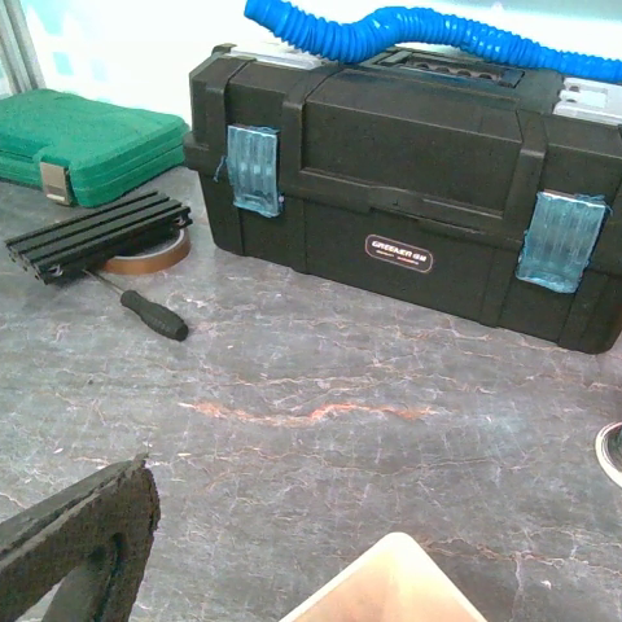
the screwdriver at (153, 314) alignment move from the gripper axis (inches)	left 7.3; down 4.4
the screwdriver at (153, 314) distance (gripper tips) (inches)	14.0
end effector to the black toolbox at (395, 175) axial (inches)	12.4
